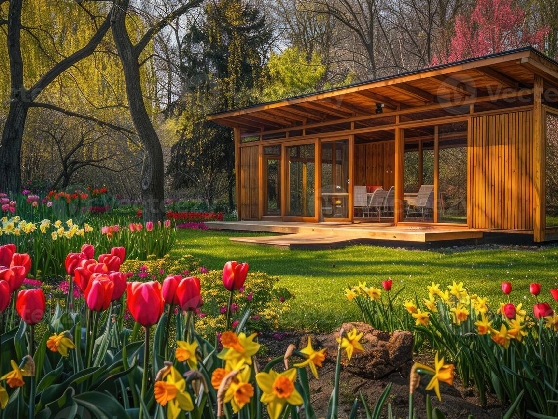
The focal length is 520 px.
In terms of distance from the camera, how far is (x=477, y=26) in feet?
59.1

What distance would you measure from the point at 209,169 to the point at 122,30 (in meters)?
8.53

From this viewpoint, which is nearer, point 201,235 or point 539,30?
point 201,235

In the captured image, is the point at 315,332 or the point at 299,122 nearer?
the point at 315,332

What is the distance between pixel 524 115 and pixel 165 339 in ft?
29.8

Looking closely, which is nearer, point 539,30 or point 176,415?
point 176,415

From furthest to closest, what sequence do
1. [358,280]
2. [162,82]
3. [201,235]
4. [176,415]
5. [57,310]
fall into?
1. [162,82]
2. [201,235]
3. [358,280]
4. [57,310]
5. [176,415]

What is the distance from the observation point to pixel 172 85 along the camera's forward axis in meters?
21.3

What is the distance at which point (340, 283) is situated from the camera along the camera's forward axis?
562 cm

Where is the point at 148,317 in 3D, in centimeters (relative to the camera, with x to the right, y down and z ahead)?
(-29, 24, 115)

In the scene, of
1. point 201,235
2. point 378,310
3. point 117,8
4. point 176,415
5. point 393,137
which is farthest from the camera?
point 393,137

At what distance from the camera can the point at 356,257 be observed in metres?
7.77

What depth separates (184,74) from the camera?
18.6 m

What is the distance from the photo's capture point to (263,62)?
19.5 m

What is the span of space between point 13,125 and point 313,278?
8.68 meters

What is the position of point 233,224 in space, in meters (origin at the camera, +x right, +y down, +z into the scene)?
(-1.07, 0.37, 12.17)

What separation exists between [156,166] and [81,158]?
878 cm

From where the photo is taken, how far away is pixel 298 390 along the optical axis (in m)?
1.31

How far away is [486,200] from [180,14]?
272 inches

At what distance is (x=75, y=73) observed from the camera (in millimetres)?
13326

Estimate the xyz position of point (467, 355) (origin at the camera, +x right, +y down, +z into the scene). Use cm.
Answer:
(77, 60, 211)

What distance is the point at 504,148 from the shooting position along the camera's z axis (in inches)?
367

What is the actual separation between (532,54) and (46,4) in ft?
34.9
